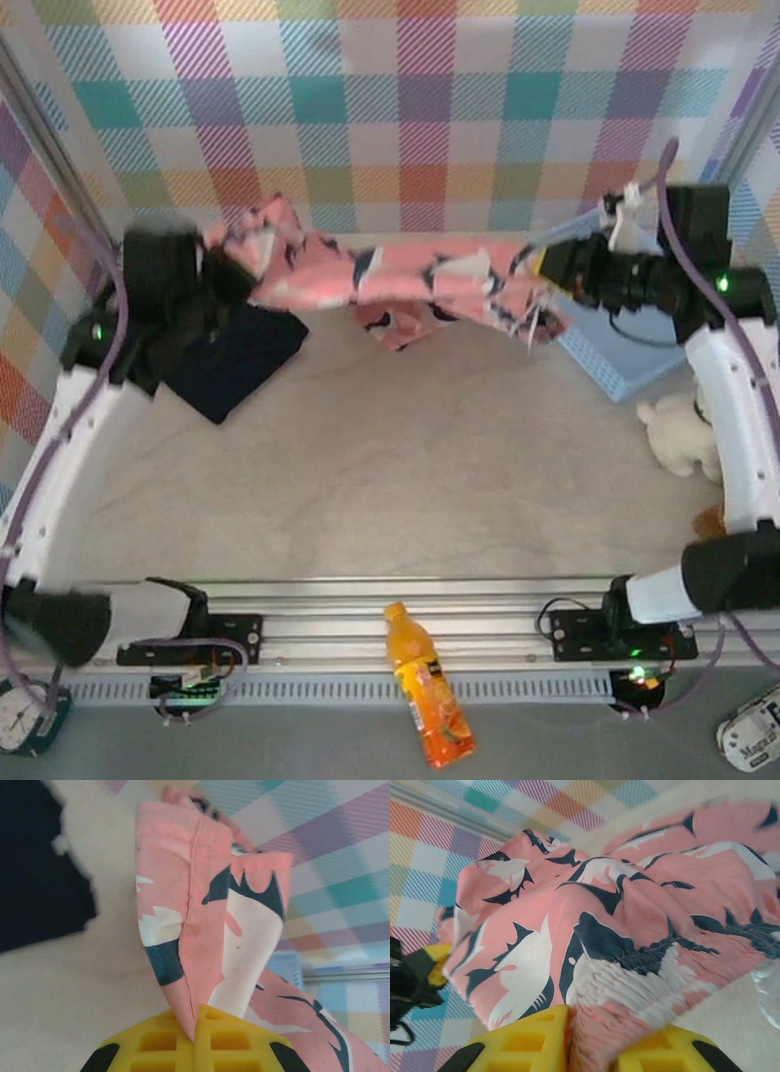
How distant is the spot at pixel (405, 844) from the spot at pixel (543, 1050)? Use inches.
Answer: 33.3 inches
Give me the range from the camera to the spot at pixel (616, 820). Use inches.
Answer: 26.0 inches
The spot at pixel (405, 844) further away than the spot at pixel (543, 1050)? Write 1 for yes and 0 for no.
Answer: 1
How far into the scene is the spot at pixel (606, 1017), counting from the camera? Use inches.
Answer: 2.8 inches
